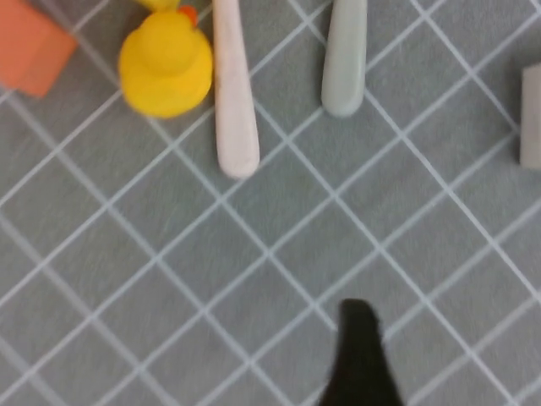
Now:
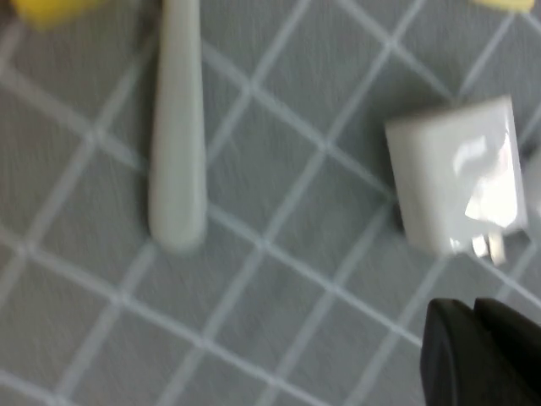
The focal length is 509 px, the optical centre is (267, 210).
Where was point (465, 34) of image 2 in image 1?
out of view
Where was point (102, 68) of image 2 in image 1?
out of view
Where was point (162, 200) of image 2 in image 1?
[340, 75]
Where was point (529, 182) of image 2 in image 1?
out of view
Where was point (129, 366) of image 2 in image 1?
[277, 197]
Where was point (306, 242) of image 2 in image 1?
[435, 144]
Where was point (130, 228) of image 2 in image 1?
[310, 94]
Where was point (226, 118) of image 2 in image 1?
[402, 32]
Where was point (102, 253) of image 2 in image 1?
[286, 106]
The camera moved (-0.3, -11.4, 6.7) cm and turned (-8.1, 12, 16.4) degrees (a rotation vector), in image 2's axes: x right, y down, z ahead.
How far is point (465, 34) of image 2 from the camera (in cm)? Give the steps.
In image 1: out of view, so can't triangulate
Depth by eye ~ 23.7 cm
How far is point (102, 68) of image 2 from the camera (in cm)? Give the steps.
In image 1: out of view, so can't triangulate
Depth by eye ~ 20.8 cm
